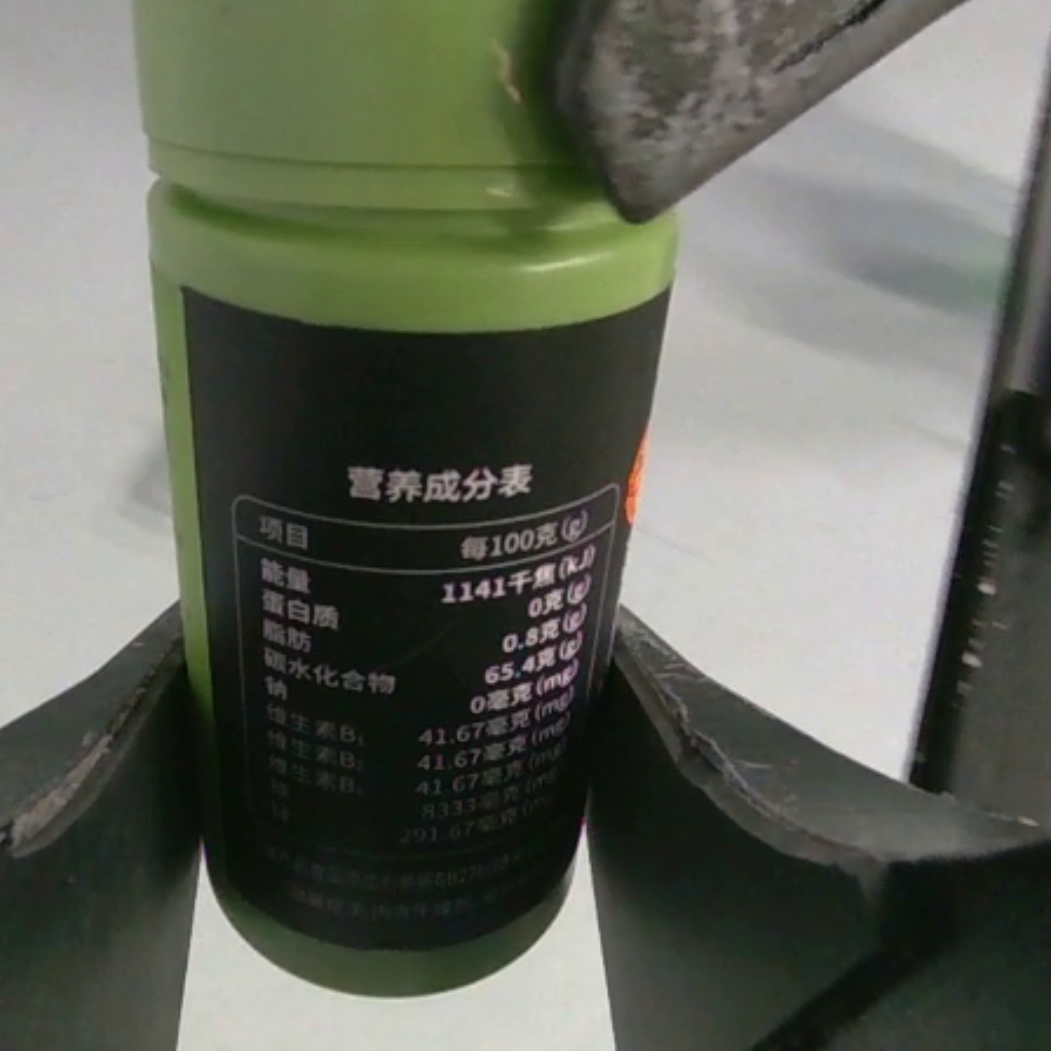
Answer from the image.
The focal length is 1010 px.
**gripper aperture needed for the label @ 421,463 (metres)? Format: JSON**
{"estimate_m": 0.041}

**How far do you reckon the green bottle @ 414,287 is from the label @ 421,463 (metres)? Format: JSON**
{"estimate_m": 0.015}

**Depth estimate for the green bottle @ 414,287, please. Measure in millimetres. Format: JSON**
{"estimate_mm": 80}

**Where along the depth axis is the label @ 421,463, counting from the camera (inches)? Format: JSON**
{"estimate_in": 3.4}

